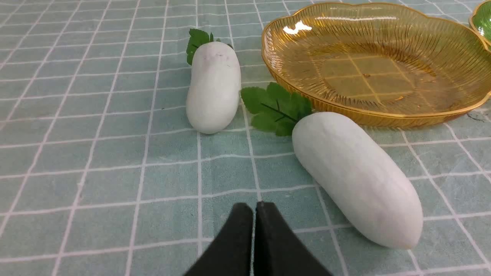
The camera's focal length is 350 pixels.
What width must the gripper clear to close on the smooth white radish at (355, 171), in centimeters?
Best guess: 4.9 cm.
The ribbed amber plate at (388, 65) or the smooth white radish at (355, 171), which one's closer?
It's the smooth white radish.
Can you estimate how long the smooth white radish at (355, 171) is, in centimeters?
Looks like 11.8 cm.
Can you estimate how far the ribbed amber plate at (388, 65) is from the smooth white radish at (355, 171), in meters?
Around 0.239 m, point to point.
